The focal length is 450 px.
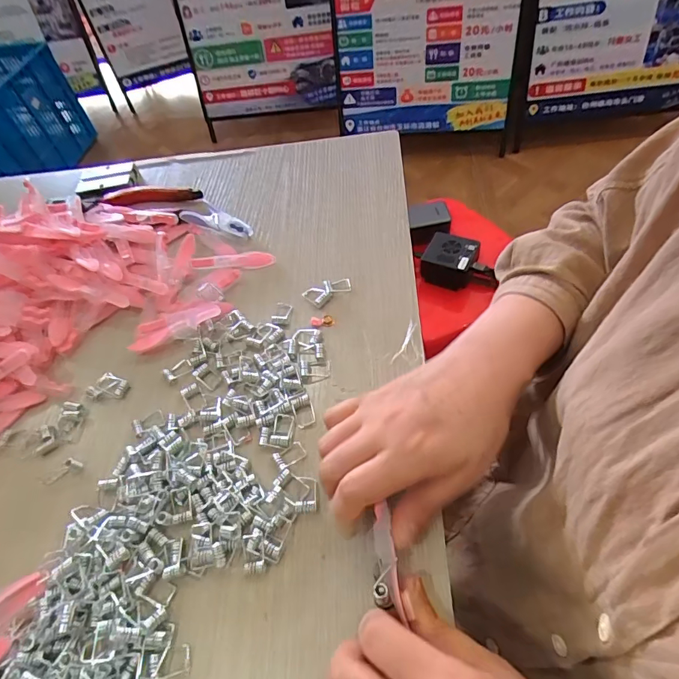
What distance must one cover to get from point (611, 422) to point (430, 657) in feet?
0.438

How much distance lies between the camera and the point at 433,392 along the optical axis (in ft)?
0.869

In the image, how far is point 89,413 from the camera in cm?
35.4

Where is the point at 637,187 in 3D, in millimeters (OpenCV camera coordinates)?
(207, -105, 313)

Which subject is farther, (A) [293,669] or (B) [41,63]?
(B) [41,63]

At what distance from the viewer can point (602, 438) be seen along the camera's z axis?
0.211m

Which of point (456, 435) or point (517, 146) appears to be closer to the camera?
point (456, 435)

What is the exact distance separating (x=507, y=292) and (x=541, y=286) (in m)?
0.024

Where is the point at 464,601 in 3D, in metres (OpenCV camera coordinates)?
(0.093, 0.196, 0.337)

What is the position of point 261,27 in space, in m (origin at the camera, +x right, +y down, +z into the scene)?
(-0.289, -1.149, 1.661)

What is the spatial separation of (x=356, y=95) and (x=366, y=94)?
36 mm

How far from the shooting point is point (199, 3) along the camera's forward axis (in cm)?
162.9

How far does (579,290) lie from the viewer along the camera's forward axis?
1.044ft

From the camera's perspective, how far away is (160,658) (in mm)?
252

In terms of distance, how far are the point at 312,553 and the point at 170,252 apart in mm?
323

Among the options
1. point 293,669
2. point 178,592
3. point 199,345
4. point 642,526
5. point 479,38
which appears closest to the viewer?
point 642,526

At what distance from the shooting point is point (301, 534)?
282 millimetres

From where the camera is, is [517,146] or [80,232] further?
[517,146]

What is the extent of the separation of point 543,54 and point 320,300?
164.9cm

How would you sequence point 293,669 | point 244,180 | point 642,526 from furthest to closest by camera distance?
point 244,180 → point 293,669 → point 642,526

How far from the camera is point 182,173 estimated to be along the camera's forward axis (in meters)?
0.525

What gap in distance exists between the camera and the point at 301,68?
5.666 ft

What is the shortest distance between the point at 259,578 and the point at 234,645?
0.036 meters
